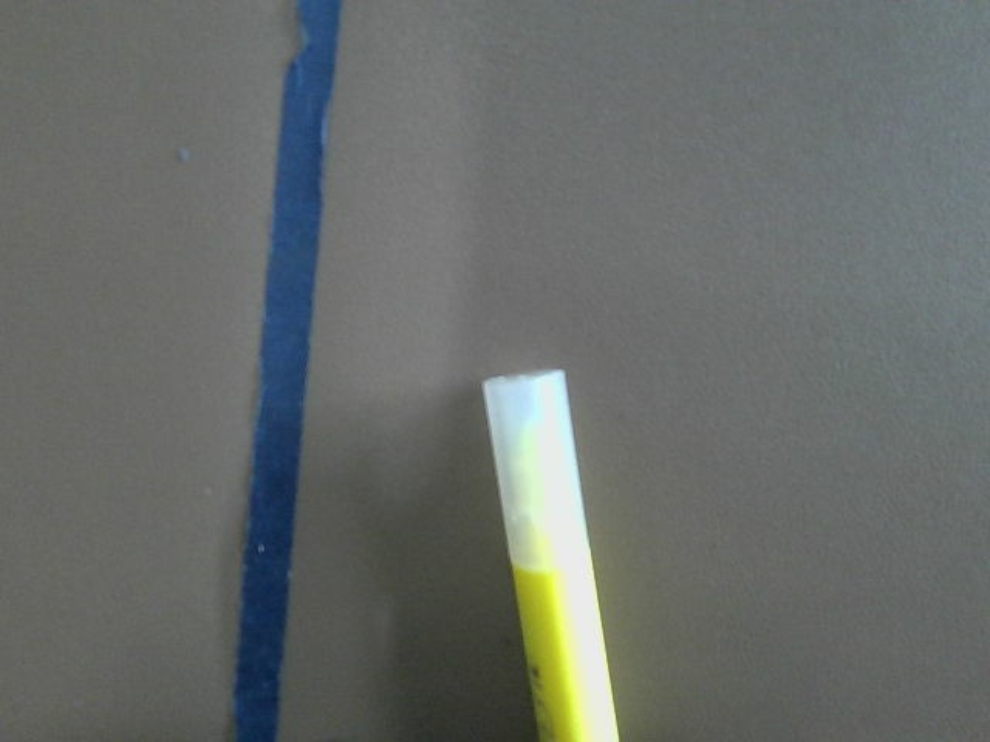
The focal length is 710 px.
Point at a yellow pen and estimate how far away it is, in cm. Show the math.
Pixel: (528, 405)
Edge pixels: (512, 565), (590, 554)
Size in pixels = √((590 − 512)² + (565 − 554)²) = 79 px
True size ≈ 1.5 cm
Depth = focal length × true size ÷ size in pixels = 710 × 1.5 ÷ 79 = 13.5 cm
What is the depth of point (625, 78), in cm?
13.8
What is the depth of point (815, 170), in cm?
13.8
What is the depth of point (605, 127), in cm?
13.9
